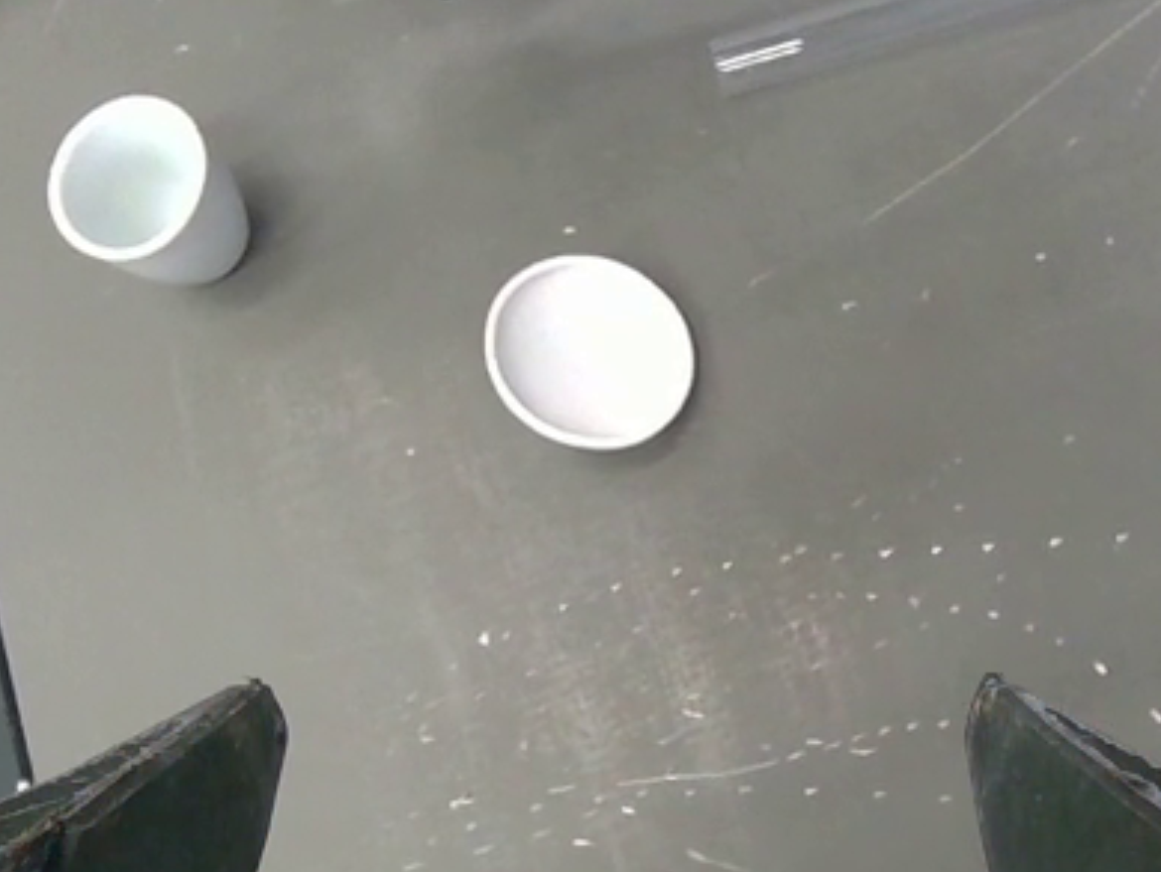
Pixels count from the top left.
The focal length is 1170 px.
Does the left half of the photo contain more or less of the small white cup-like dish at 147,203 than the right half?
More

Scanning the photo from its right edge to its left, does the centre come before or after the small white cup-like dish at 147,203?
Before

